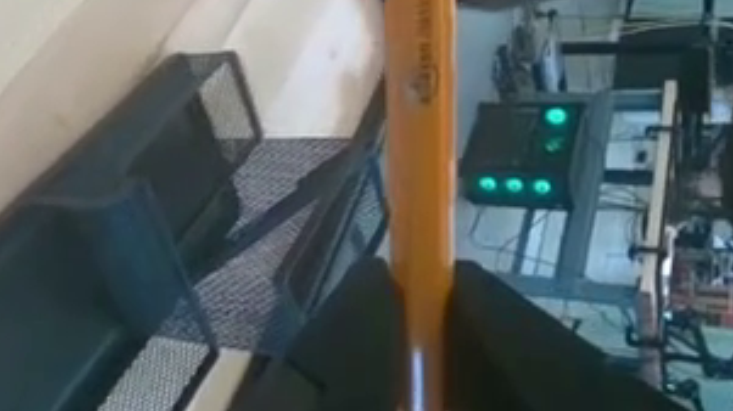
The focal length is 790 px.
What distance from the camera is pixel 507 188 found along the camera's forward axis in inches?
144.28

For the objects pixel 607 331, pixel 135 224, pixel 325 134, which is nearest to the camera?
pixel 135 224

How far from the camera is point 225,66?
393mm

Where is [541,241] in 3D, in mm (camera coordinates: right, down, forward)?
(817, 167, 3762)

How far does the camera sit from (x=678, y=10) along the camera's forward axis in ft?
14.31

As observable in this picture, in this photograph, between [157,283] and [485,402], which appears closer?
[485,402]

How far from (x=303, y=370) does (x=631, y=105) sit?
4133 millimetres

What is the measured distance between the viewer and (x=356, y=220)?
0.39 meters

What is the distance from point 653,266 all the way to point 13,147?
10.999ft

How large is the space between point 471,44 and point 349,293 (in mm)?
3733

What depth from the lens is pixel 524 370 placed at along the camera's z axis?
0.07 metres

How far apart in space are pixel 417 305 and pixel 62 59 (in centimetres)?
28.6

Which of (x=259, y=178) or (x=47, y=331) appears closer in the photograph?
(x=47, y=331)

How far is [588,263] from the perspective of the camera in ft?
11.74

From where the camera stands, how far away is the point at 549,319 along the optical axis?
82 millimetres

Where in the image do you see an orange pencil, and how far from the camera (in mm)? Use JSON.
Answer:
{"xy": [422, 23], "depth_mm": 86}

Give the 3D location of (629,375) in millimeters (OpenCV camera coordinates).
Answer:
(23, 15, 70)

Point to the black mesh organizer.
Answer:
(96, 302)

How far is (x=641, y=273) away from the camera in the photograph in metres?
3.42
